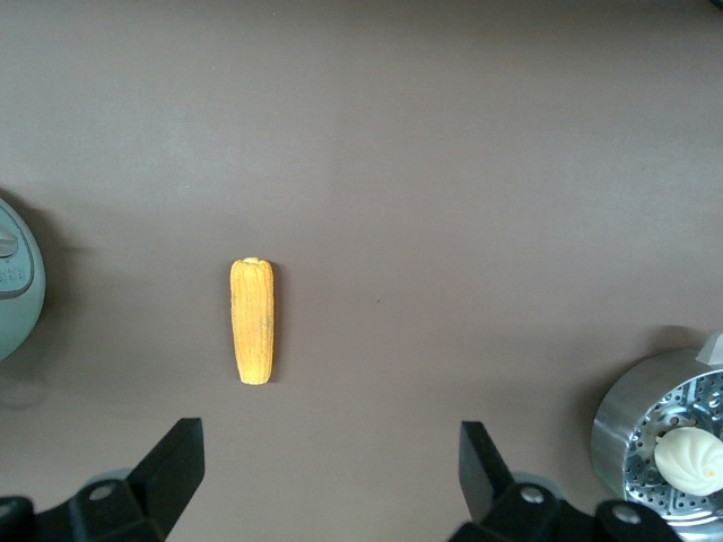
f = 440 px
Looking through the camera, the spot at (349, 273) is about 0.55 metres away.
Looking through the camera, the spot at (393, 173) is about 0.53 metres away.
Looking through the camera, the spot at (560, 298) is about 0.54 metres away.
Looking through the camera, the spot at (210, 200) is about 0.55 metres away.
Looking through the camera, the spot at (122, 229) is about 0.55 metres away.
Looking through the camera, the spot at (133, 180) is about 0.55 metres away.
